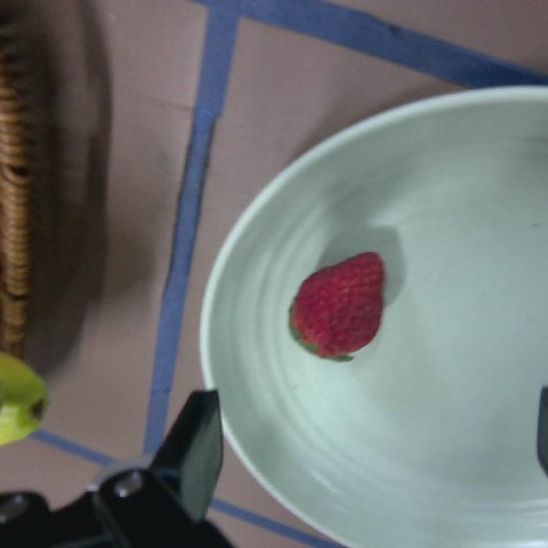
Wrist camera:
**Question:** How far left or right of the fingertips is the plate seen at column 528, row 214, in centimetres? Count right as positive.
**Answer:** +4.4

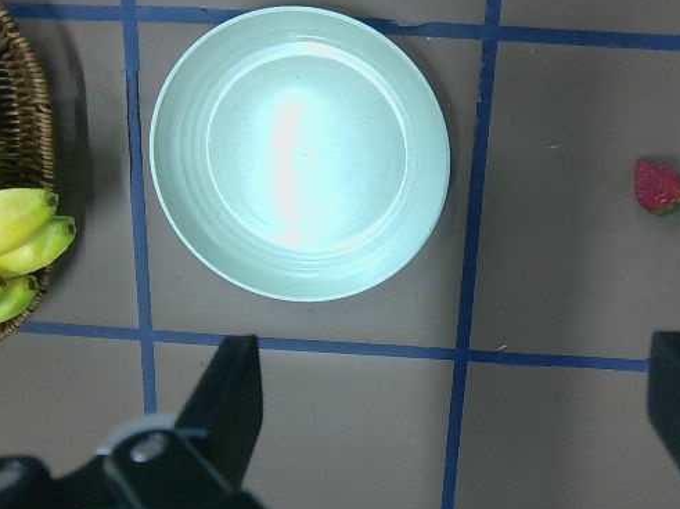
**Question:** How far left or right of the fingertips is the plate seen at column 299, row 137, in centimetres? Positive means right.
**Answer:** -9.0

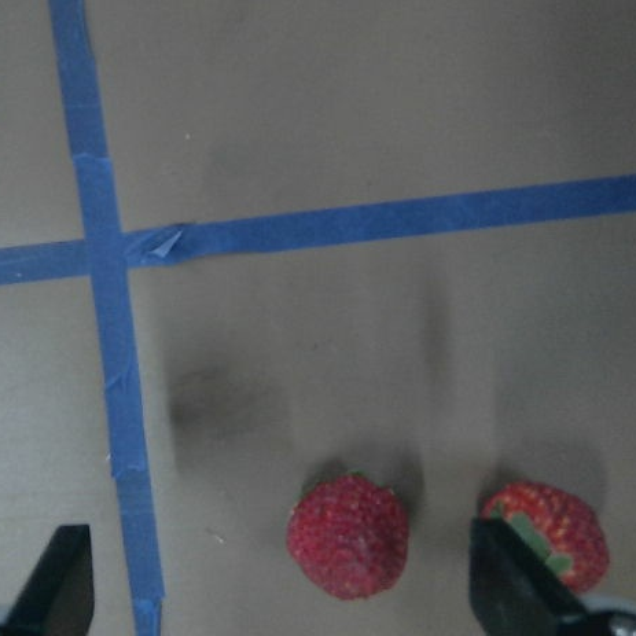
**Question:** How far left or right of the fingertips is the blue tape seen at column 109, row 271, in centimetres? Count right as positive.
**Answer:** -4.5

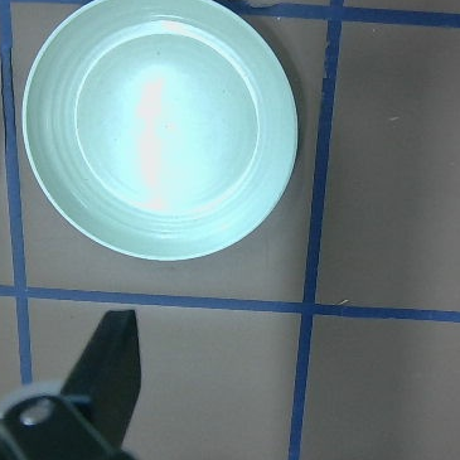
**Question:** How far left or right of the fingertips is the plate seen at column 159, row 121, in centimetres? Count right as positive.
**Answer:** -10.1

